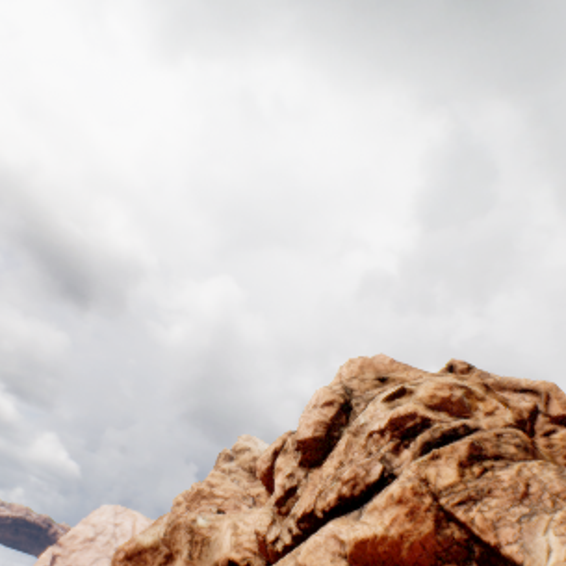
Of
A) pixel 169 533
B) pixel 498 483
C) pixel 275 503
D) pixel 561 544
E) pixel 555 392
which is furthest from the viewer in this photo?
pixel 169 533

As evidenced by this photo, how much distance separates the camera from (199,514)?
3613 cm

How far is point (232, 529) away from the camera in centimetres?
3336

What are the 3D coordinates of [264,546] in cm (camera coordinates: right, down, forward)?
(-90, 1281, 2660)

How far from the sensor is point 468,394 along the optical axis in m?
28.4

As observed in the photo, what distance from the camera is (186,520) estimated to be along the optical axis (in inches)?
1421

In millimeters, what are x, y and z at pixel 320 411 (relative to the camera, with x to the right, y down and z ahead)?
(1700, 6489, 27667)

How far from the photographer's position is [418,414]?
2610 cm

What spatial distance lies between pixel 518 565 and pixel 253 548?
1573 centimetres

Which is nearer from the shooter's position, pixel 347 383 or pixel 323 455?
pixel 323 455

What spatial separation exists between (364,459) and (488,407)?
7.33m

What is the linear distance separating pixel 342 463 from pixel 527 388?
41.8 ft

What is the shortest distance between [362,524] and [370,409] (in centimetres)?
598

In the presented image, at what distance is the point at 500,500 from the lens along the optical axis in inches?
911

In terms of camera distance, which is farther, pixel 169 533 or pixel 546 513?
pixel 169 533

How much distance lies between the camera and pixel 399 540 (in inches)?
861

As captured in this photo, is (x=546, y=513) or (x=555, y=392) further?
(x=555, y=392)

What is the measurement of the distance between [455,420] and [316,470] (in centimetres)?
669

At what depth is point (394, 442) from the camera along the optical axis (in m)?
25.2

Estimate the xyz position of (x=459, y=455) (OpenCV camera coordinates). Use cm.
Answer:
(729, 758, 2450)

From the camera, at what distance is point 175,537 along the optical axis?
35.7 m

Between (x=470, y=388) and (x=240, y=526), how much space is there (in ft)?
50.7

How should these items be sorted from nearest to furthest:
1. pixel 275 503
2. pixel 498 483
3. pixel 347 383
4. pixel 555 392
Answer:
pixel 498 483 < pixel 275 503 < pixel 347 383 < pixel 555 392
